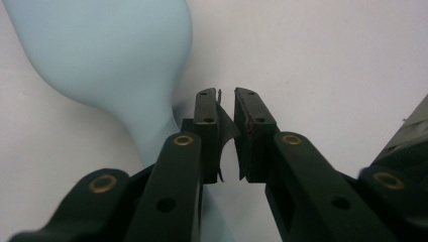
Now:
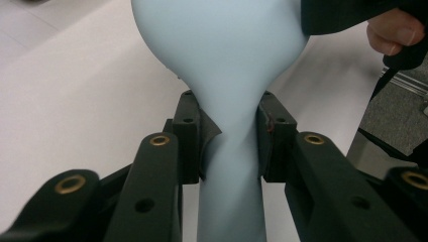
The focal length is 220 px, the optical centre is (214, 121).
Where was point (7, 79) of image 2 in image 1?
out of view
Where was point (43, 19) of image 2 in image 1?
out of view
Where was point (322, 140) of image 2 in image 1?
on the gripper
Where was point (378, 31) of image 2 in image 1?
out of view
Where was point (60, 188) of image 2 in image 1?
on the gripper
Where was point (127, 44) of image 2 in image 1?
out of view
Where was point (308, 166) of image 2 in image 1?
on the gripper
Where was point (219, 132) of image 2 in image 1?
moved
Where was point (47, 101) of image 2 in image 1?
out of view
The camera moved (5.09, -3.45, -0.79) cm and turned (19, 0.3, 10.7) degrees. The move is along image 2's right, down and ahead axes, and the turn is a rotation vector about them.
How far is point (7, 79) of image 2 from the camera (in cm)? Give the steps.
Match in image 1: out of view, so can't triangulate
Depth by eye ≈ 18.0 cm
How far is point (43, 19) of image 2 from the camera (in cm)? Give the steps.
Match in image 1: out of view, so can't triangulate
Depth by eye ≈ 21.4 cm
